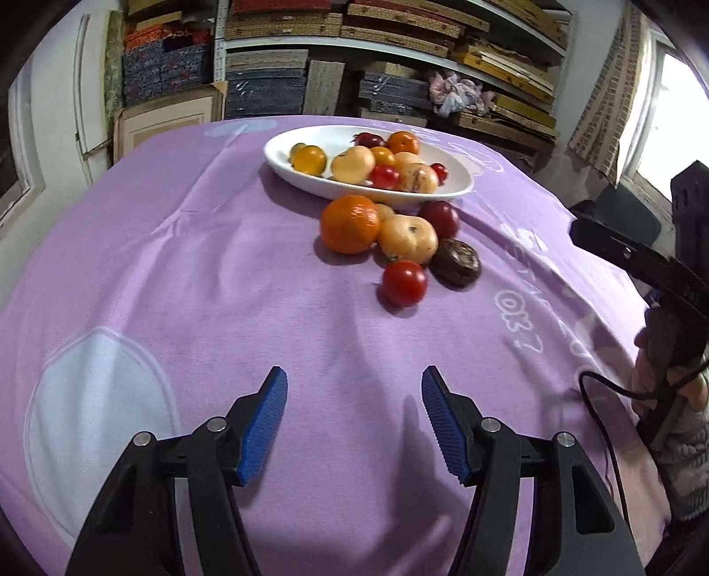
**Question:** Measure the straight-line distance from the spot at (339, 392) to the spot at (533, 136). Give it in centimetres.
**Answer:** 175 centimetres

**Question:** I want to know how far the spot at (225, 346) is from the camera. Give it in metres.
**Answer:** 0.14 metres

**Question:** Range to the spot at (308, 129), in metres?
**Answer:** 0.34 metres

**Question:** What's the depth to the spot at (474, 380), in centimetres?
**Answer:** 15 centimetres

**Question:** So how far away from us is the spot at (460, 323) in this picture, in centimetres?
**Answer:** 18 centimetres

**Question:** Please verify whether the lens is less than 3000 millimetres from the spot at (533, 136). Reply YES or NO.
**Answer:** YES

